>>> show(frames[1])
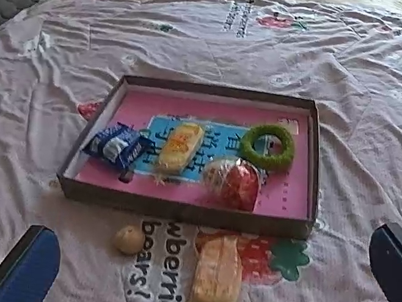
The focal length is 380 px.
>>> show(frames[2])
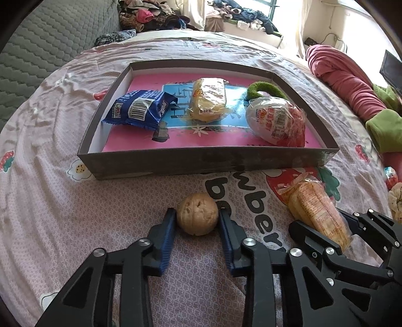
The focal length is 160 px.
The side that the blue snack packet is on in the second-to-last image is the left.
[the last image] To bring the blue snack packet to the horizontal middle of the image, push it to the right.
